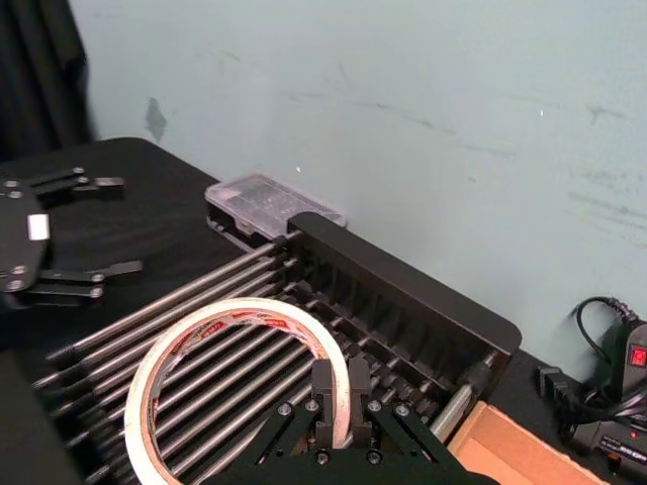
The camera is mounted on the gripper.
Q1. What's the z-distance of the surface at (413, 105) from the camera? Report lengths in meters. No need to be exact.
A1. 0.35 meters

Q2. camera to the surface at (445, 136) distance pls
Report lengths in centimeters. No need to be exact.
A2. 35 centimeters

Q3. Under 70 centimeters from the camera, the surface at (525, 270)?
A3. Yes

